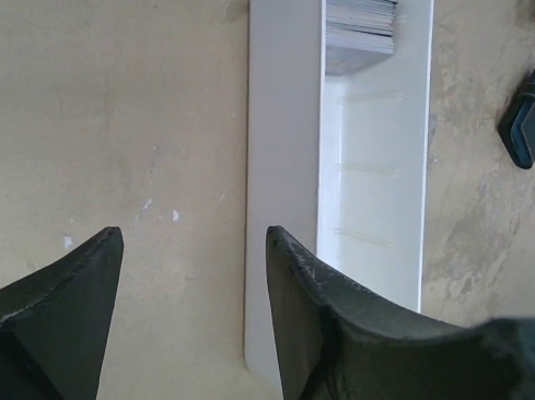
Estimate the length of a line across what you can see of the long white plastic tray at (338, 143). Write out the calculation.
True size ~ 12.1 cm
Opposite edges: (249, 141), (426, 145)
Size in the image = sqrt((426 - 249)**2 + (145 - 141)**2) = 177 px
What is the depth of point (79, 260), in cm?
10.7
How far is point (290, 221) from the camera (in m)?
0.262
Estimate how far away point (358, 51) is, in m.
0.288
